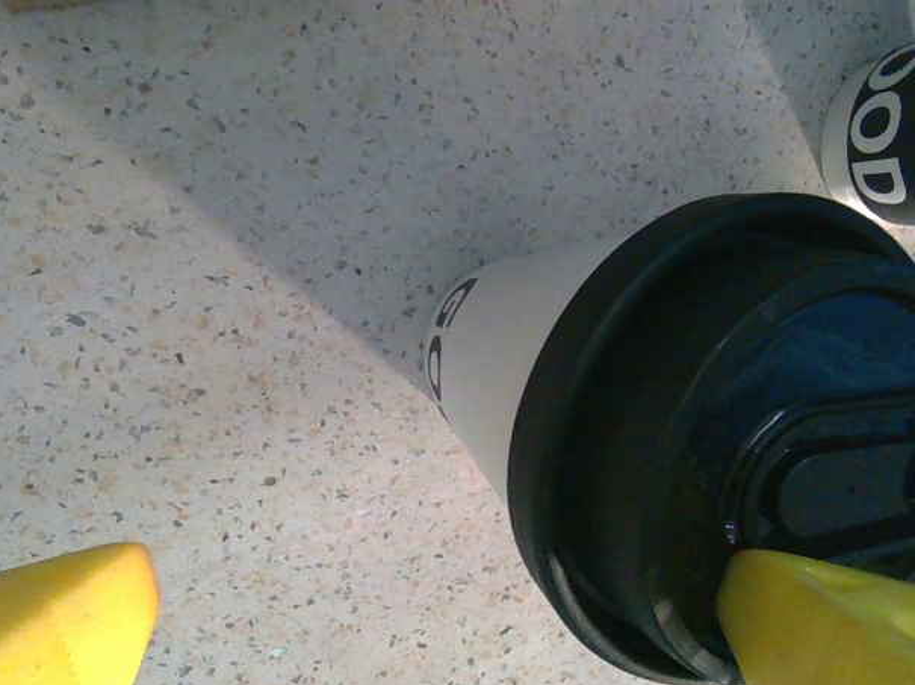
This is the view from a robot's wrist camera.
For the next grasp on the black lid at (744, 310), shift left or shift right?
Right!

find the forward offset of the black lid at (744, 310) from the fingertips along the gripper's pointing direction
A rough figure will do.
10 mm more.

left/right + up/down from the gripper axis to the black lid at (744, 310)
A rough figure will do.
It's 42 mm right and 42 mm up in the gripper's frame.

